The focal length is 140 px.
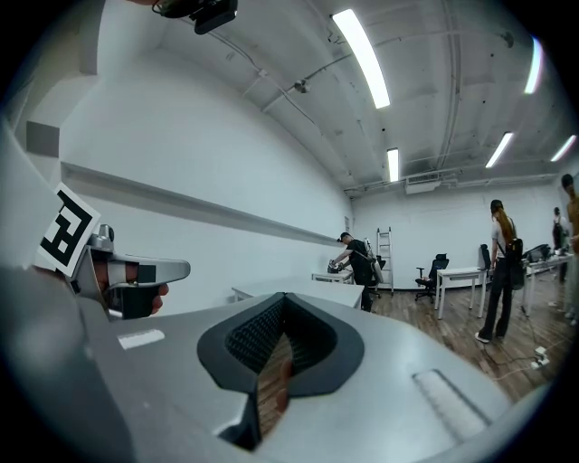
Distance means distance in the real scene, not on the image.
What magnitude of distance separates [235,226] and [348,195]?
12.787 ft

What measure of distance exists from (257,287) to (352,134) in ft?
9.55

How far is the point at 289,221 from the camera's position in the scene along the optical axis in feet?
5.81

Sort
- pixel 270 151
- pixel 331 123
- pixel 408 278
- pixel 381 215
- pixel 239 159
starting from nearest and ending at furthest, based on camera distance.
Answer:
pixel 239 159, pixel 270 151, pixel 331 123, pixel 408 278, pixel 381 215

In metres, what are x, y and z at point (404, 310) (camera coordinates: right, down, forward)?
(2.115, 1.461, 1.826)

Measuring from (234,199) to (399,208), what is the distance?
14.097 feet

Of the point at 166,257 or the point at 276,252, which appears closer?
the point at 166,257

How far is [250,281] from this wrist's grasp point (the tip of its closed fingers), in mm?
1414

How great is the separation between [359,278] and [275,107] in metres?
3.01

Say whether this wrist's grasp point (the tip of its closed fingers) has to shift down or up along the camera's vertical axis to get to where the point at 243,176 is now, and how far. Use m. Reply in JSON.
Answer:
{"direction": "up", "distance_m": 0.594}

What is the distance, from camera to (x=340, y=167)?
2.91 metres

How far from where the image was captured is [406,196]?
3.22 m

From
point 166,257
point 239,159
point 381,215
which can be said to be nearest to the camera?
point 166,257

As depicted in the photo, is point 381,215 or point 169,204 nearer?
point 169,204

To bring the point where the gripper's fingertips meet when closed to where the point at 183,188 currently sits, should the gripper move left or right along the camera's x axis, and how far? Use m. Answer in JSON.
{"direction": "left", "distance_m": 0.788}

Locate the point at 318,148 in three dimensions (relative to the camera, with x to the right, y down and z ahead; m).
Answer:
(0.604, -1.588, 2.425)

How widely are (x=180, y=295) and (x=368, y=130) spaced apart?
3.47 m

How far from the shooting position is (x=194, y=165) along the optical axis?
0.94 m

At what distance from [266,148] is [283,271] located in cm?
162.1

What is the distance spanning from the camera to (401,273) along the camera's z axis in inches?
117.25

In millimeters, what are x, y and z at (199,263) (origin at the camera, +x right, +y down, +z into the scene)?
(-740, 282, 1021)

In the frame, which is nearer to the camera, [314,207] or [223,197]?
[223,197]

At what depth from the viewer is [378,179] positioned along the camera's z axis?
3.35 meters

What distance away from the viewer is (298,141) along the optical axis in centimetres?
226.7

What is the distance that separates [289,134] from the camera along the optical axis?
6.798 ft

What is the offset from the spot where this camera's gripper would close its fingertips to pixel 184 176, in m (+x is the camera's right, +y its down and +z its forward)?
(-0.801, -0.468, 0.777)

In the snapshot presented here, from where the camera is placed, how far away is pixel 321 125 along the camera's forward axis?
2013mm
